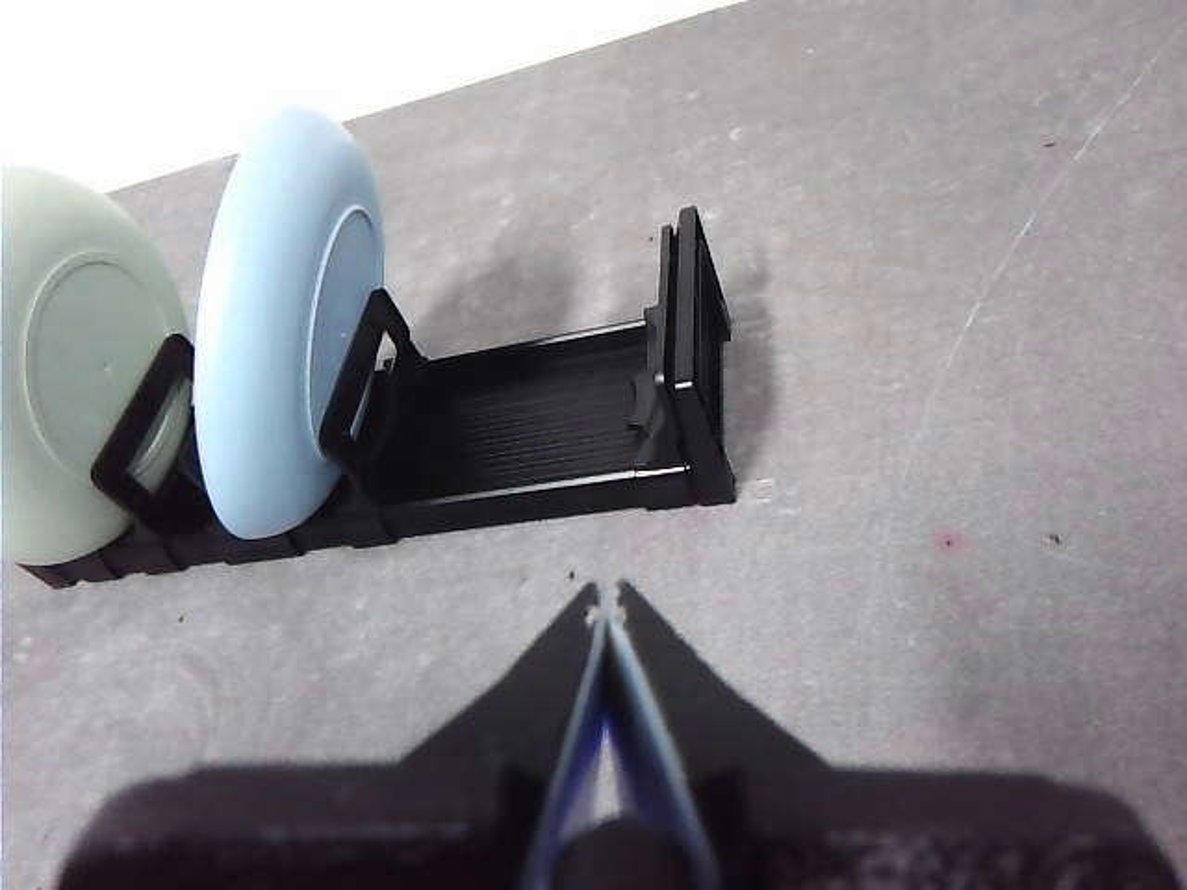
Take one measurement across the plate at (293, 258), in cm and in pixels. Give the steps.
True size ≈ 18.3 cm
Opposite edges: (235, 535), (328, 119)
Apparent size = √((328 − 235)² + (535 − 119)²) = 426 px
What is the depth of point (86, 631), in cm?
45.9
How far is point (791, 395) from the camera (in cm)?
40.6
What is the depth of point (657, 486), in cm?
37.8
